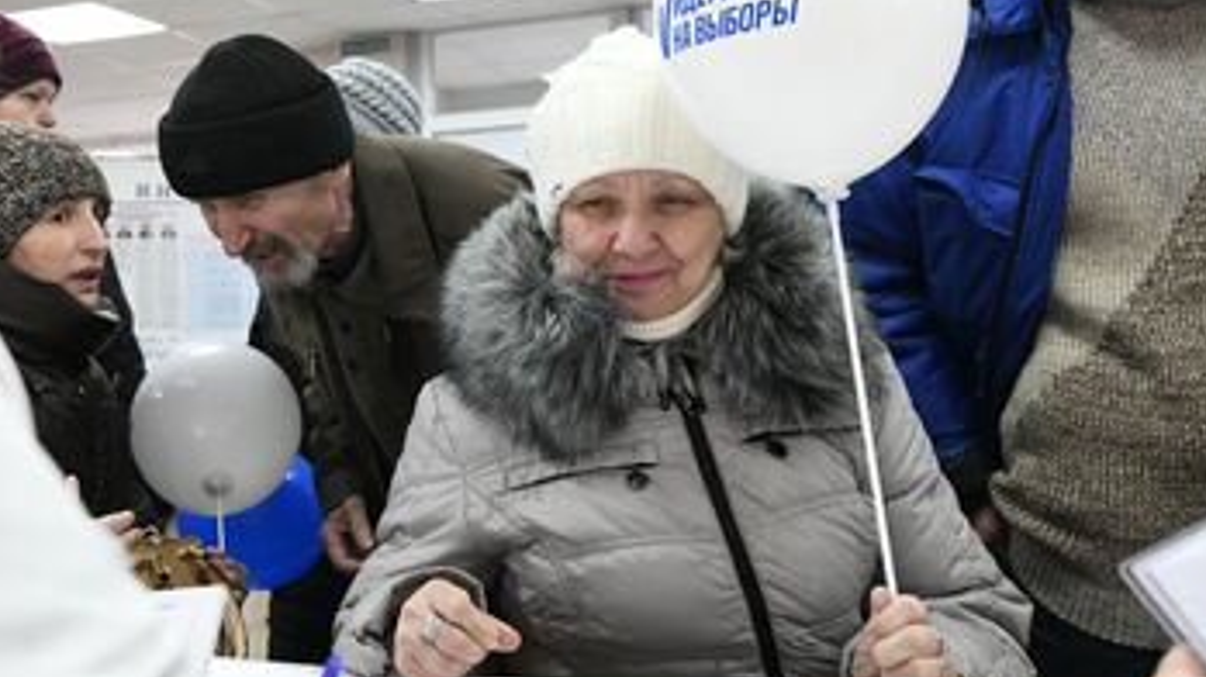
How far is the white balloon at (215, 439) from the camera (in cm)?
194.7
